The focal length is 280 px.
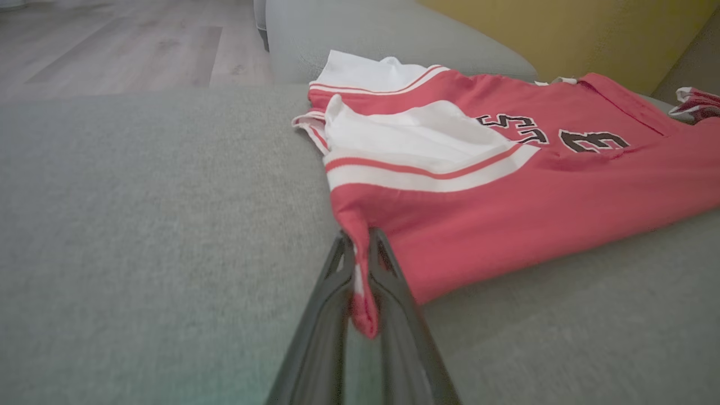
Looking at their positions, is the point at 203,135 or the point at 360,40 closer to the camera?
the point at 203,135

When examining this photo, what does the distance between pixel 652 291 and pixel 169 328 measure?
22.8 cm

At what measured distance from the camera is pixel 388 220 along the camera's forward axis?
122 millimetres

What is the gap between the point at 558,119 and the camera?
253 millimetres

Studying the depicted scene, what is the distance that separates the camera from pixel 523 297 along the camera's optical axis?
125 millimetres

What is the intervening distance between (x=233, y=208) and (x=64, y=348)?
8.3cm

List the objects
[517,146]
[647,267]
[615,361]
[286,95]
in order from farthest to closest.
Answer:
[286,95], [517,146], [647,267], [615,361]

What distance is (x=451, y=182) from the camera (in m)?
0.15

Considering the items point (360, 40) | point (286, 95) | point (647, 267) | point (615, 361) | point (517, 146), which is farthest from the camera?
point (360, 40)

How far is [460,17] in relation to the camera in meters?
0.87

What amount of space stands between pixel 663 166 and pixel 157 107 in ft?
1.30

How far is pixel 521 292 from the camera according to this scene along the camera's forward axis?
0.416 feet

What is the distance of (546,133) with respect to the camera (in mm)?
225

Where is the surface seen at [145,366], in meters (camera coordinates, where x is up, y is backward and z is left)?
(-0.053, -0.092, 0.075)

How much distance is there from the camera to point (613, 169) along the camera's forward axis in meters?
0.18

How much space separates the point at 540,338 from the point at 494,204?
0.07 m

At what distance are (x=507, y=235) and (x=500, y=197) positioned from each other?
1.09 inches

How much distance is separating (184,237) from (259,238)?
0.115ft

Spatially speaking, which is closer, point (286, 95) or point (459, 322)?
point (459, 322)

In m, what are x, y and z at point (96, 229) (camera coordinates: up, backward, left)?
(-0.007, -0.127, 0.127)

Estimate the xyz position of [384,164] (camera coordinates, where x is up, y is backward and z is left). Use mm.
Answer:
(23, -128, -11)

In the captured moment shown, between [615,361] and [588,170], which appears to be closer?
[615,361]

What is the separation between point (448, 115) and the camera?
7.92 inches
